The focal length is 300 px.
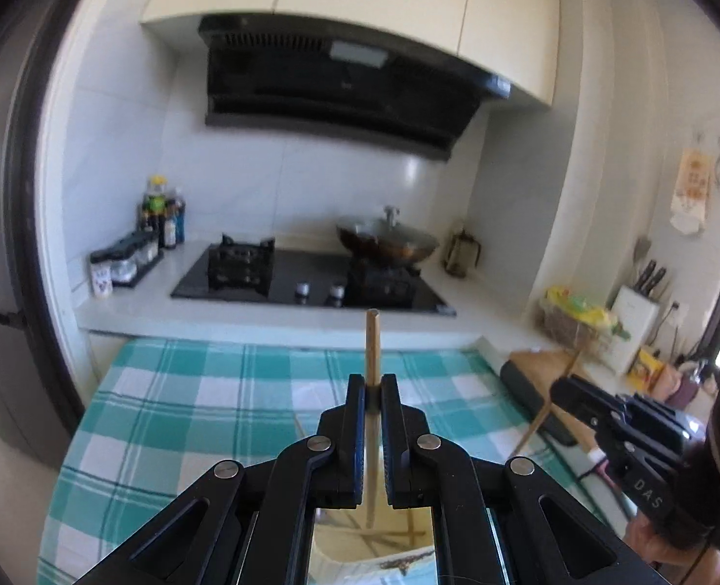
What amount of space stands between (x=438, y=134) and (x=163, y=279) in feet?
3.232

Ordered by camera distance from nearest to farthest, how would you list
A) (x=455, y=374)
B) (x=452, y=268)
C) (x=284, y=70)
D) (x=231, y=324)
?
(x=231, y=324) < (x=455, y=374) < (x=284, y=70) < (x=452, y=268)

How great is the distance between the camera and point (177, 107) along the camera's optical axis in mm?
797

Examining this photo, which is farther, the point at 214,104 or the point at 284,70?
the point at 214,104

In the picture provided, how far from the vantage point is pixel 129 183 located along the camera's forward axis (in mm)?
674

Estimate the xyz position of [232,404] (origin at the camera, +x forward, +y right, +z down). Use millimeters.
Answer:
(456, -219, 188)

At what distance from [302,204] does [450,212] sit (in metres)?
0.607

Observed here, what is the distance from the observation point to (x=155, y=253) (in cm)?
78.1

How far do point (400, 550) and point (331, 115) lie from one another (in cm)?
108.3

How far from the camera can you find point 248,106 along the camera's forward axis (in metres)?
0.789

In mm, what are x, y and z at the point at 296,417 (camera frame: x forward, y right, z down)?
(464, -108, 206)

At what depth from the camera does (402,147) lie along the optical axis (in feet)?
3.212

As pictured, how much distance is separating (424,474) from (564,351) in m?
0.850

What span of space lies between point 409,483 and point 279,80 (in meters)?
0.992

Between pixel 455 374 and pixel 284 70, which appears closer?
pixel 455 374

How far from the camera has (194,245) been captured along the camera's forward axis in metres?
0.969

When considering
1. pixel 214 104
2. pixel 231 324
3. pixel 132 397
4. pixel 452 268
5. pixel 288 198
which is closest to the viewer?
pixel 132 397

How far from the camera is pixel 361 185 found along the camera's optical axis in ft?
3.583

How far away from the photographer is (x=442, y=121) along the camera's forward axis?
35.11 inches

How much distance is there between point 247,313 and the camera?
62.9 centimetres

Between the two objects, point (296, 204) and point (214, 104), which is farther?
point (296, 204)

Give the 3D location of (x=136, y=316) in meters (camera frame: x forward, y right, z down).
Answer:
(0.521, -0.487, 0.046)

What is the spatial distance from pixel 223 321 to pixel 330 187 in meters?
0.687
